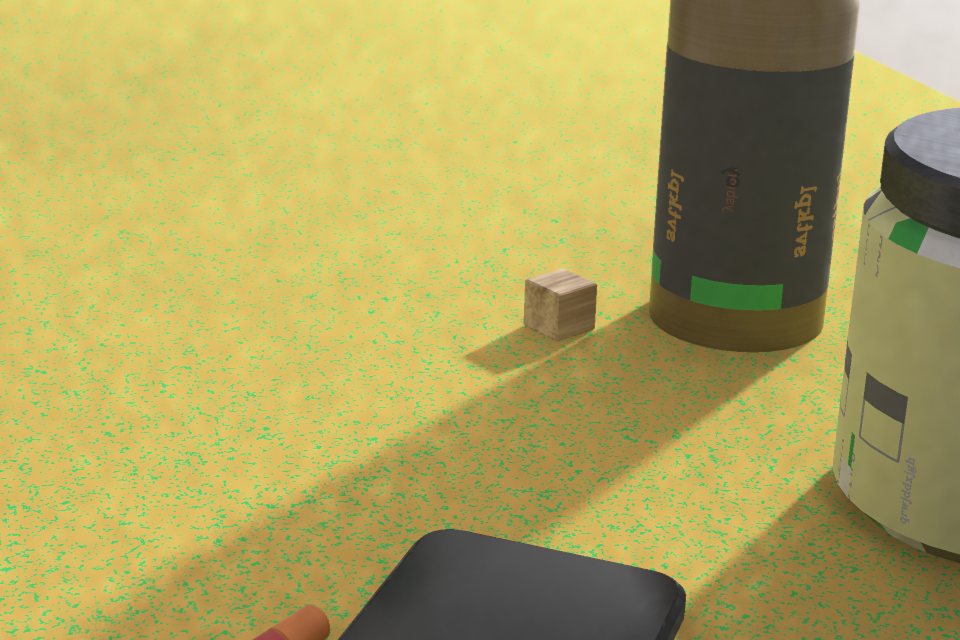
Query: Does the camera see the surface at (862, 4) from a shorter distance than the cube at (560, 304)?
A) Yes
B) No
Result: B) No
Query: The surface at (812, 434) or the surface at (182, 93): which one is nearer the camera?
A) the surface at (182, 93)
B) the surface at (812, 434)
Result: B) the surface at (812, 434)
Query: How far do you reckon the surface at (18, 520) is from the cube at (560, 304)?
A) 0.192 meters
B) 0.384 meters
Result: A) 0.192 meters
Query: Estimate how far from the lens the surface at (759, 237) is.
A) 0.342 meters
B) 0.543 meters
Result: B) 0.543 meters
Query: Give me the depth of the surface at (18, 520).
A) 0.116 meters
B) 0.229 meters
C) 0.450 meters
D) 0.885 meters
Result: C) 0.450 meters
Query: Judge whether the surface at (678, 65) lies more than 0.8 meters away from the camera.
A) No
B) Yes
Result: A) No
